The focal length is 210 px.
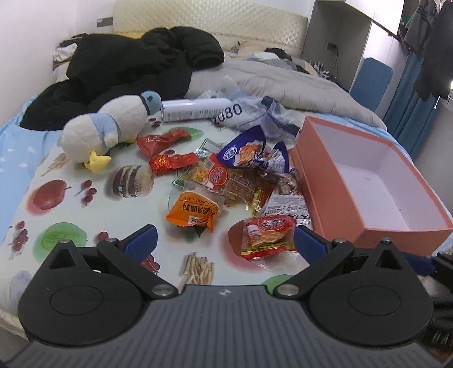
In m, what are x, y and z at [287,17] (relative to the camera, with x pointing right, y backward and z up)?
(0.566, -1.501, 1.491)

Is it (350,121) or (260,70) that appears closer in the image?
(350,121)

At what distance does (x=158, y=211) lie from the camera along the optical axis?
0.339 m

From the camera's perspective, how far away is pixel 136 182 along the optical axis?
15.00 inches

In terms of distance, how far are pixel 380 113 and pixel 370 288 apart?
8.571ft

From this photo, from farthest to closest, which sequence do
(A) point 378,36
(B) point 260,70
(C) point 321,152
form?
1. (A) point 378,36
2. (B) point 260,70
3. (C) point 321,152

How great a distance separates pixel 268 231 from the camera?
318 millimetres

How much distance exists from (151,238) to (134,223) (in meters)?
0.217

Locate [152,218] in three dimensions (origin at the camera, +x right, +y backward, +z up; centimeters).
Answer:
(-12.1, -32.7, -6.6)

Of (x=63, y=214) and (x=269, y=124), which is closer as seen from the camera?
(x=63, y=214)

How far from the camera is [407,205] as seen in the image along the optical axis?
38.9cm

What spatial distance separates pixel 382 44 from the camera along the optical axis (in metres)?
1.292

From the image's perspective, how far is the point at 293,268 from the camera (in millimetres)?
289

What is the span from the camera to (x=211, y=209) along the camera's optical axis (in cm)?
30.2

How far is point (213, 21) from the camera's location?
1.471m

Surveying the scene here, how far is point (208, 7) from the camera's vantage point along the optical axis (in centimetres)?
138.7

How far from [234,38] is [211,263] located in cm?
189.9

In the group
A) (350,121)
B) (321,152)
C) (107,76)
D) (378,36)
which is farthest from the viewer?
(378,36)

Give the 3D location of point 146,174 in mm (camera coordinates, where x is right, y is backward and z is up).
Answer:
(-159, -402, 7)

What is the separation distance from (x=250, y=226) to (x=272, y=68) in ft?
3.096

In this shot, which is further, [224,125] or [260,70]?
[260,70]

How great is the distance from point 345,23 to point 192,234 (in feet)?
7.697

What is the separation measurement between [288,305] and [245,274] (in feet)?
0.803
